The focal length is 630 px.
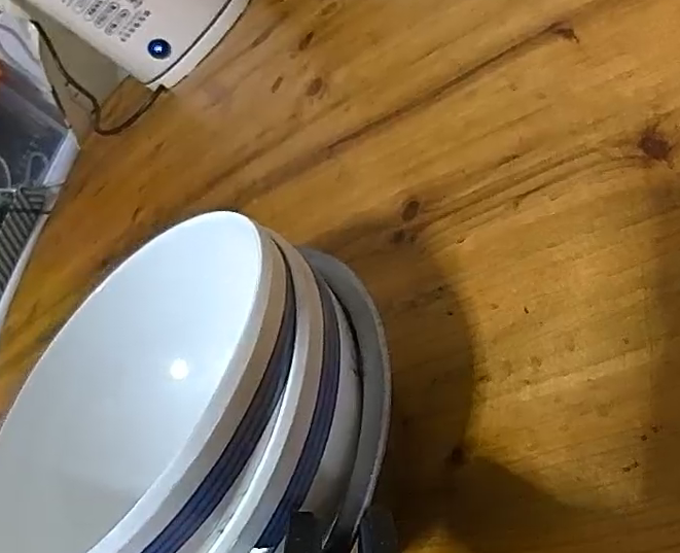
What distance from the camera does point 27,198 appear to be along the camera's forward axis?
0.735 m

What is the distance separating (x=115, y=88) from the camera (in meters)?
0.779

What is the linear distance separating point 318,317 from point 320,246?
0.400 feet

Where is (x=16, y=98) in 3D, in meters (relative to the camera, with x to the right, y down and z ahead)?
(-0.471, -0.278, 0.827)

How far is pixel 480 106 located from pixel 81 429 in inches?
7.05

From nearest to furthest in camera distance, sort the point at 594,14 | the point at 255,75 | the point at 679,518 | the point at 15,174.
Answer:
the point at 679,518 → the point at 594,14 → the point at 255,75 → the point at 15,174

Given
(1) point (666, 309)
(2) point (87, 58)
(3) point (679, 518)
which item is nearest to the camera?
(3) point (679, 518)

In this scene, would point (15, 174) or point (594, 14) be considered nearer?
point (594, 14)

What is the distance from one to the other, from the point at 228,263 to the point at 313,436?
0.057 meters

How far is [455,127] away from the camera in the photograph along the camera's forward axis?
233 mm

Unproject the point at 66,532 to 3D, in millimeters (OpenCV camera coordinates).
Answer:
(-76, 69, 153)

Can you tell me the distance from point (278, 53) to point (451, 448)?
12.51 inches

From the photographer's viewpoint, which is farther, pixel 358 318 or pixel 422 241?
pixel 422 241

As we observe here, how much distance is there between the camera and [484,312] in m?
0.179

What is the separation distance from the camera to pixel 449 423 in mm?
168

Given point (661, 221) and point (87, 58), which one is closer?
point (661, 221)

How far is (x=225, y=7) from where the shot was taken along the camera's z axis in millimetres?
520

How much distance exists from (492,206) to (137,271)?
112 mm

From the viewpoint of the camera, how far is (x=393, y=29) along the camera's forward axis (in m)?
0.309

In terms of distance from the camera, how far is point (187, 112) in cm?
47.2

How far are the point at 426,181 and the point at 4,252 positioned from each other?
638mm

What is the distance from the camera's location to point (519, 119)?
0.693ft

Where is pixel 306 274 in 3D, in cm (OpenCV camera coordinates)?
(-0.7, 0.0, 14.0)
